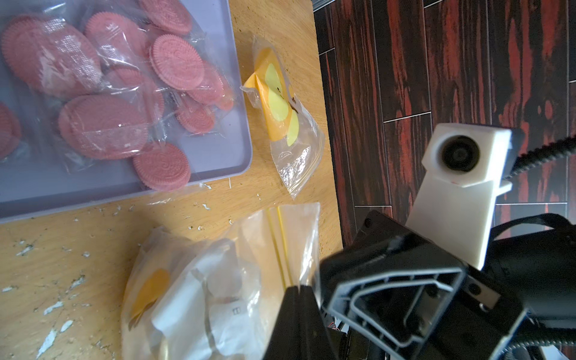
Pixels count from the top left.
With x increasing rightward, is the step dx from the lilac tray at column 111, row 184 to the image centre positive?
Yes.

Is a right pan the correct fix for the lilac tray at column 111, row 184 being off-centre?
No.

